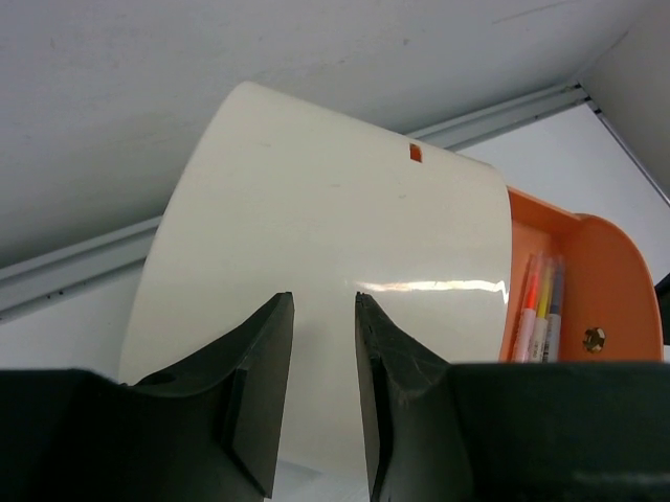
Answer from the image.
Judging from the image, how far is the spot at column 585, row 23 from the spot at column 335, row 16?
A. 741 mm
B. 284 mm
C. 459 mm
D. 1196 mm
C.
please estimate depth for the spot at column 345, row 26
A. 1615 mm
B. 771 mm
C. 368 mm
C.
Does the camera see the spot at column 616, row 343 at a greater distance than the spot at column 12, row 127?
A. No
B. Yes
A.
